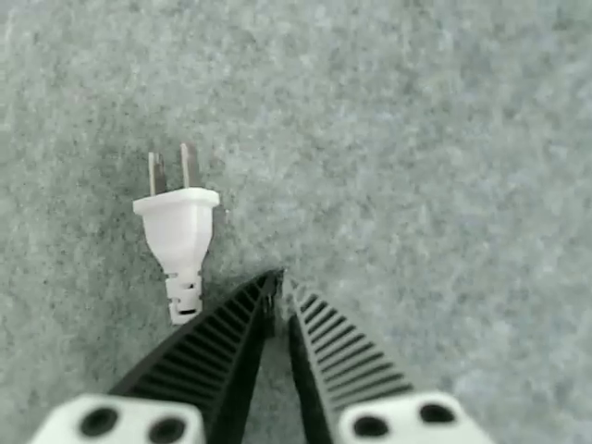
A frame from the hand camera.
- Range to the point at (181, 426)? Roughly is fine.
- 7 cm
- Depth to the point at (82, 419), please. Roughly is fine.
- 7 cm
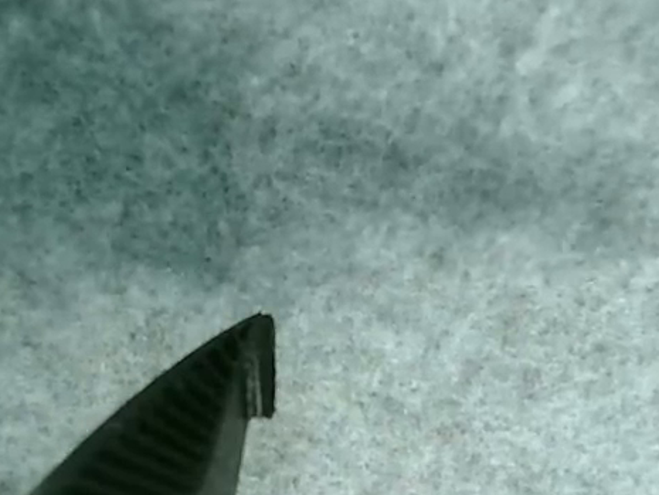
- Range to the point at (343, 189)? Roughly is fine.
- 13 cm
- Depth to the point at (155, 427), please. Roughly is fine.
- 9 cm
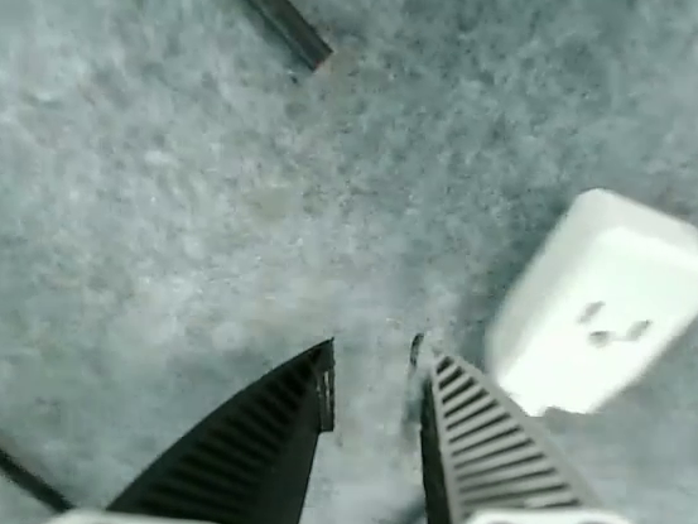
- Range to the point at (49, 22)? Roughly is fine.
- 11 cm
- Depth to the point at (505, 320), please. Roughly is fine.
- 14 cm
